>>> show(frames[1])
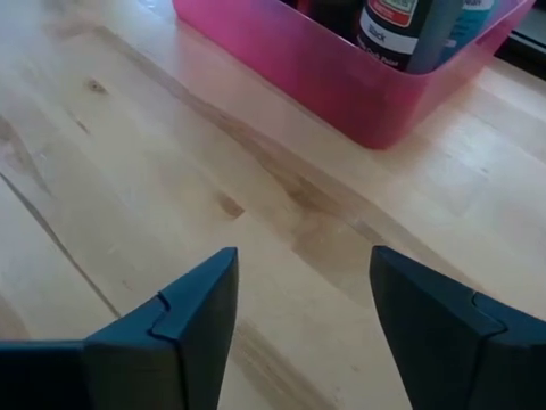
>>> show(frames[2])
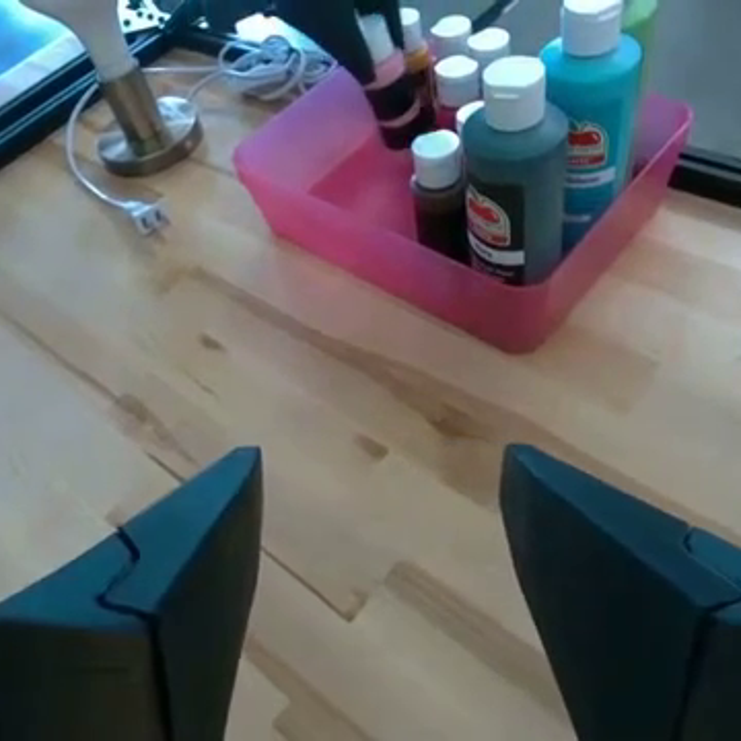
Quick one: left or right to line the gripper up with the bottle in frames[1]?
right
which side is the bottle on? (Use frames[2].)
right
